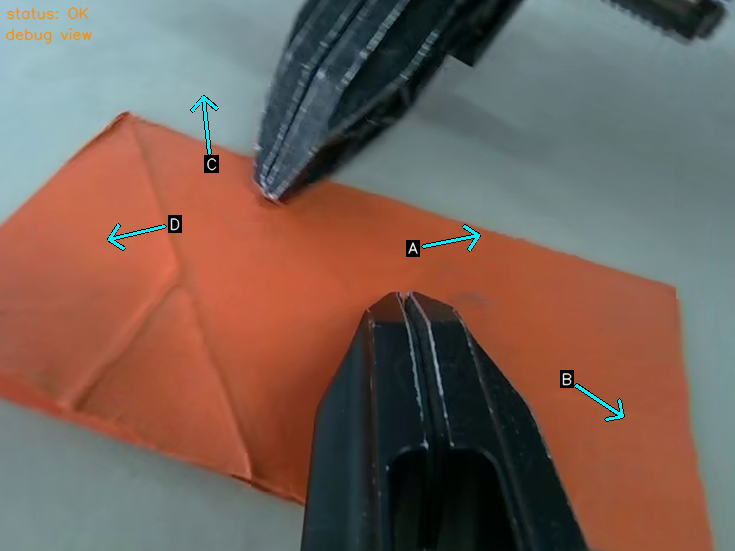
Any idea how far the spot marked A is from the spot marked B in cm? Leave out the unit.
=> 5.0
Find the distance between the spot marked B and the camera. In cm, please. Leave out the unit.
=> 9.3
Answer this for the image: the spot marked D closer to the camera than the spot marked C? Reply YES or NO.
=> YES
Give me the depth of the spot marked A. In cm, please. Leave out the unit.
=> 11.6
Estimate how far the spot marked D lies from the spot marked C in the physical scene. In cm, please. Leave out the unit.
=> 4.8
